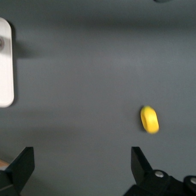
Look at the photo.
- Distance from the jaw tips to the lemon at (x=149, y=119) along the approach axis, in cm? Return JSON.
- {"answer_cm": 34.3}
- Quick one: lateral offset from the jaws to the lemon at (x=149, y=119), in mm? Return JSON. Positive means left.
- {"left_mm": -186}
